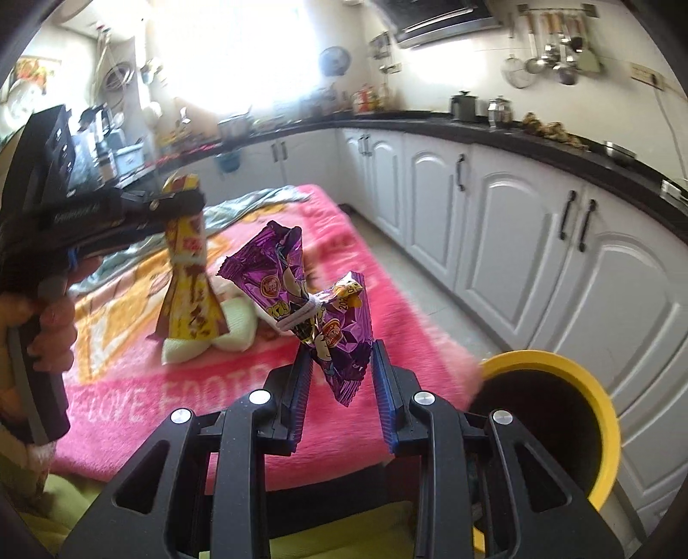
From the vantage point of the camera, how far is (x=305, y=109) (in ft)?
6.130

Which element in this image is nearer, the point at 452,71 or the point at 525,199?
the point at 525,199

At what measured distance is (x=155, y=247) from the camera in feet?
1.887

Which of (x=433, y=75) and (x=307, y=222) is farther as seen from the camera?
(x=433, y=75)

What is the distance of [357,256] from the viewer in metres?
0.435

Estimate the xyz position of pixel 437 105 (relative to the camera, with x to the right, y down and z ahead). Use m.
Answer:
(0.618, -1.146, 1.342)

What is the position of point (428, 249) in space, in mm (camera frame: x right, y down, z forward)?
(382, -147, 1119)

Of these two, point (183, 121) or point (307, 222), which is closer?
point (307, 222)

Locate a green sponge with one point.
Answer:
[232, 327]

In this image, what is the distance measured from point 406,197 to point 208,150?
4.234ft

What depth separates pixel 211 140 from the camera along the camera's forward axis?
1.741m

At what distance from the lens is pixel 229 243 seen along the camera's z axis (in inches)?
21.21

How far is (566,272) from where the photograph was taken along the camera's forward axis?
18.87 inches

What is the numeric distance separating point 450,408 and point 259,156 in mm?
1818

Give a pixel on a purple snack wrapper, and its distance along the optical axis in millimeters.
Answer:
(318, 309), 110 millimeters

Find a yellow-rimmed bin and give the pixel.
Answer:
(559,413)

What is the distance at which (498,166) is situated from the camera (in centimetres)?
59.3

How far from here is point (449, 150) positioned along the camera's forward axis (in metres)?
0.759

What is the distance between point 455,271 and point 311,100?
187.3 cm

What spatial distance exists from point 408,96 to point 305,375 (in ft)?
6.910
